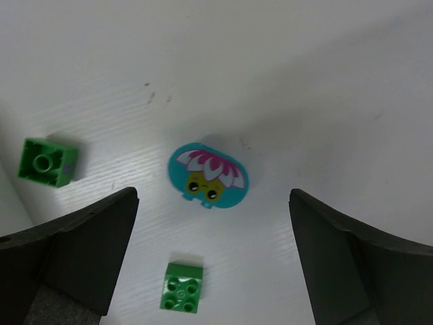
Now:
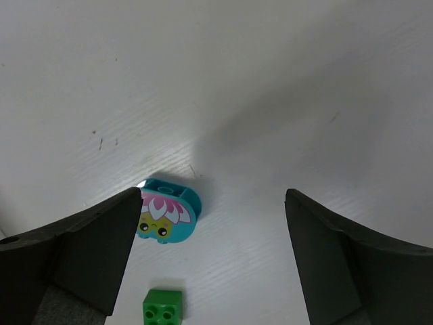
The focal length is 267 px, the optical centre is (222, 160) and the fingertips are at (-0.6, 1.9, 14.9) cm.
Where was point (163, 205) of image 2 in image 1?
[219, 166]
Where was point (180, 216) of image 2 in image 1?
[234, 180]
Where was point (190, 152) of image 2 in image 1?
[243, 122]
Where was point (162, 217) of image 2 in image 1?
[215, 179]
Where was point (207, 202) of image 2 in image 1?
[253, 174]
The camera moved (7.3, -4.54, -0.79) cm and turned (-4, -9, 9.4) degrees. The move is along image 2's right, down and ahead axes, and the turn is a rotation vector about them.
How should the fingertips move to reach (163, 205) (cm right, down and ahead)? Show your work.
In image 1: (219, 166)
Lens distortion: small
Without the rotation = (219, 166) rotated by (4, 9, -9.4) degrees = (261, 144)
Parallax in x = 261 - 163 = 98 px
Pixels from centre = 261 - 222 = 39 px
Depth = (focal length * move right - pixels from centre * move ahead) / parallax = (267 * 7.3 - 39 * (-0.79)) / 98 = (1949.1 - (-30.81)) / 98 = 1979.91 / 98 = 20.2 cm
Right of the camera = (x - centre x) * depth / focal length = (163 - 222) * 20.2 / 267 = -4.5 cm
Down from the camera = (y - centre y) * depth / focal length = (205 - 160) * 20.2 / 267 = 3.4 cm
Offset = (right, down, depth) - fingertips = (-4.5, 3.4, 20.2) - (-0.6, 1.9, 14.9) = (-3.9, 1.5, 5.3) cm
Between the fingers? no
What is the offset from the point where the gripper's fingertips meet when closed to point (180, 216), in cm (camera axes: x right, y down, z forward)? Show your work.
In image 1: (234, 180)
Lens distortion: small
Without the rotation = (234, 180) rotated by (4, 9, -9.4) degrees = (278, 156)
Parallax in x = 278 - 180 = 98 px
Pixels from centre = 278 - 222 = 56 px
Depth = (focal length * move right - pixels from centre * move ahead) / parallax = (267 * 7.3 - 56 * (-0.79)) / 98 = (1949.1 - (-44.24)) / 98 = 1993.34 / 98 = 20.3 cm
Right of the camera = (x - centre x) * depth / focal length = (180 - 222) * 20.3 / 267 = -3.2 cm
Down from the camera = (y - centre y) * depth / focal length = (216 - 160) * 20.3 / 267 = 4.3 cm
Offset = (right, down, depth) - fingertips = (-3.2, 4.3, 20.3) - (-0.6, 1.9, 14.9) = (-2.6, 2.4, 5.4) cm
Between the fingers? no
